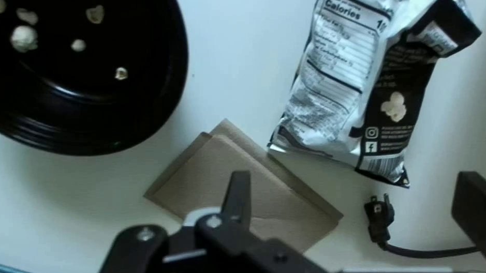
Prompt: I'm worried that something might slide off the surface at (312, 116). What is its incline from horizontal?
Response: Roughly 13°.

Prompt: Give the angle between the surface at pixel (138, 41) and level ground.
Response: Roughly 0°.

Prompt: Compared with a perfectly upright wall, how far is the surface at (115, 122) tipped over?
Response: Roughly 15°.

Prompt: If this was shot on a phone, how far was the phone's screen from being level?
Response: Roughly 31°.

